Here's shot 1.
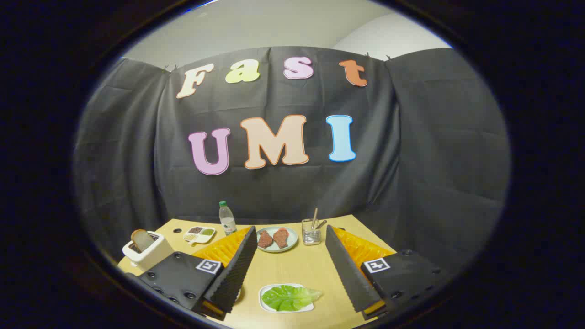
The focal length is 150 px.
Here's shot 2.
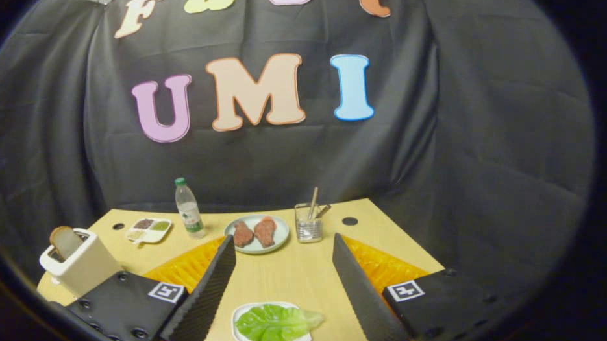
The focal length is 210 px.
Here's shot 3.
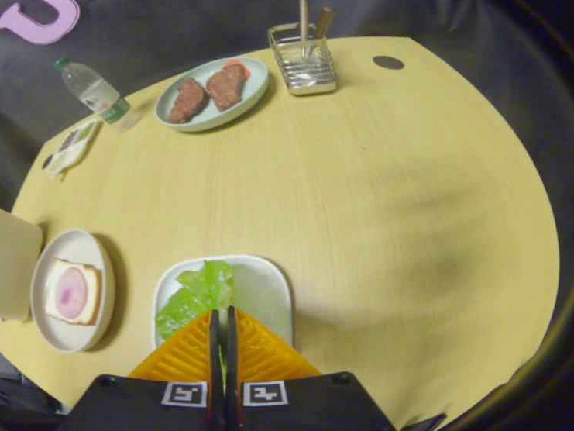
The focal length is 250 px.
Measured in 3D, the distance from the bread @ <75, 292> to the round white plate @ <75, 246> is 94 millimeters.
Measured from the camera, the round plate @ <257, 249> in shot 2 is 544 millimeters away.
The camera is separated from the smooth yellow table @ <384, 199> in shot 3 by 250 millimeters.
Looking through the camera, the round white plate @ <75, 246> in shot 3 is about 281 millimeters away.
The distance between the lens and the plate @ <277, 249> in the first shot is 520 millimeters.
